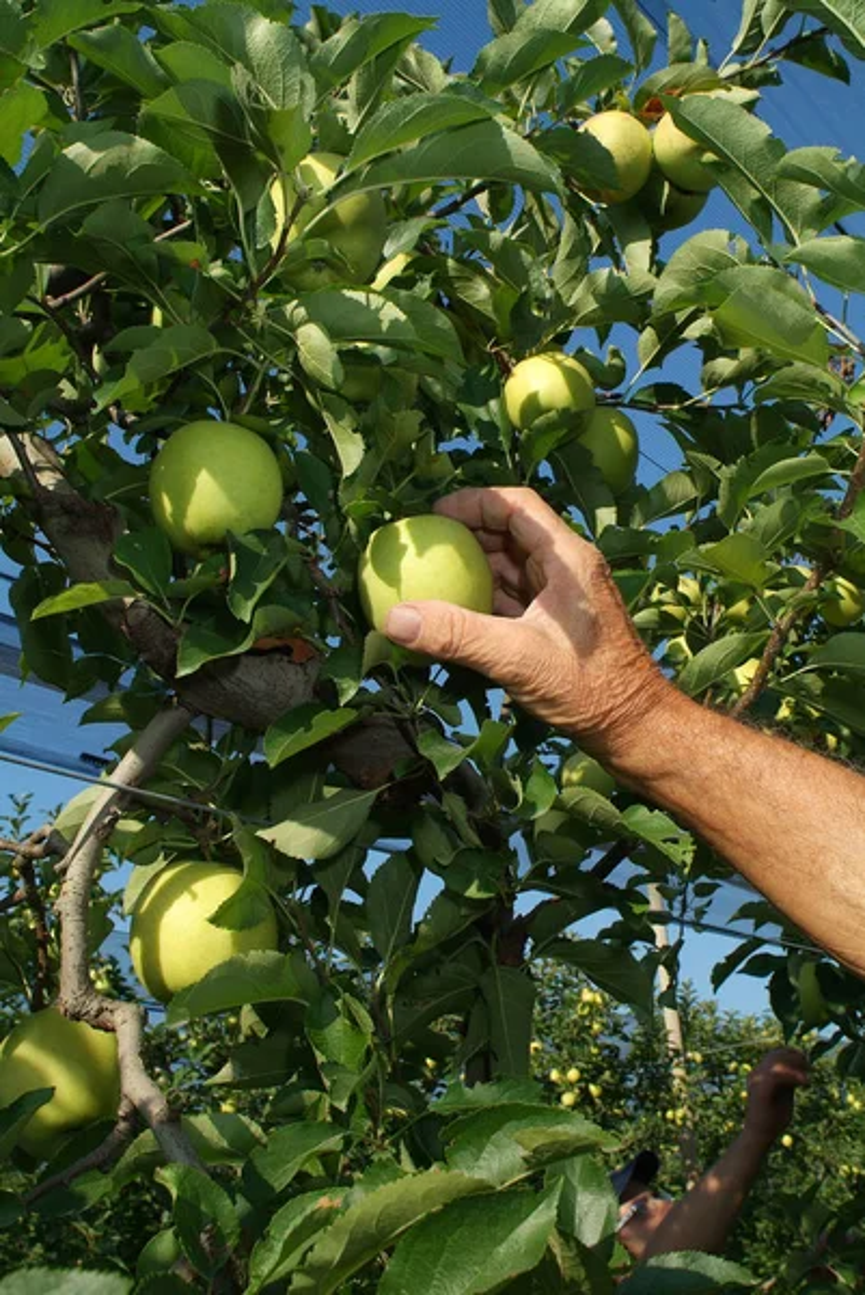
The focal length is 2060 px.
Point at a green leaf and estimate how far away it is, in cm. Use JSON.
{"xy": [467, 160], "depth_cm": 104.8}
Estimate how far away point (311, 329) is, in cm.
104.3
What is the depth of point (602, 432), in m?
1.35
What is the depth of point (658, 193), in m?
1.41
